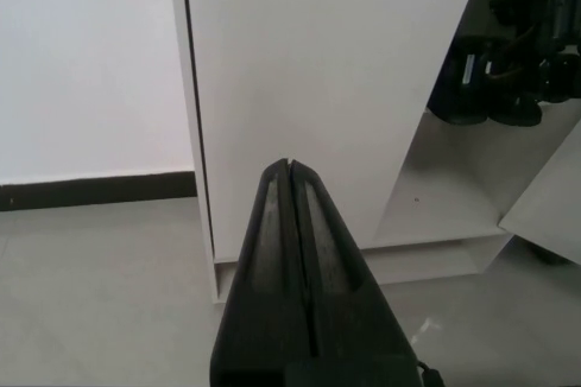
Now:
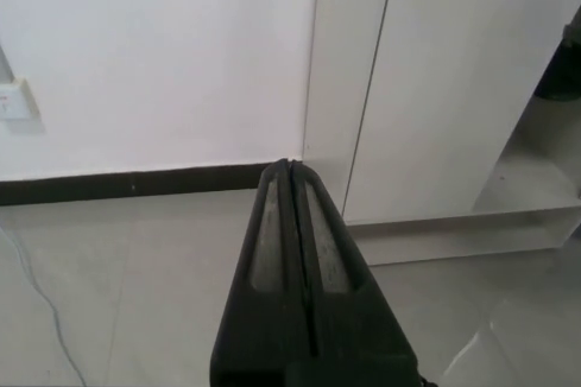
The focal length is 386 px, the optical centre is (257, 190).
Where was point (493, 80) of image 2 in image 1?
[356, 102]
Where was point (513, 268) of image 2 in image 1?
[428, 299]
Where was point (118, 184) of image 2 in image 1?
out of view
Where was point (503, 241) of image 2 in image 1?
[420, 266]
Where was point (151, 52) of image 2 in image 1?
out of view
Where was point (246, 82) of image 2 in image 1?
[114, 86]
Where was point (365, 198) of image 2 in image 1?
[229, 233]
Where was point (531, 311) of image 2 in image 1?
[438, 352]
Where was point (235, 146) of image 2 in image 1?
[118, 156]
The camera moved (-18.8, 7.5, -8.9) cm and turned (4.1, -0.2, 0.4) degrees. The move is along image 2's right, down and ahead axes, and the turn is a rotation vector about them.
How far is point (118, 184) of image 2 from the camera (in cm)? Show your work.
Match in image 1: out of view, so can't triangulate
Depth ≈ 73.7 cm
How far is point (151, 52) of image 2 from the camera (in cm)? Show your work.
Match in image 1: out of view, so can't triangulate
Depth ≈ 60.5 cm
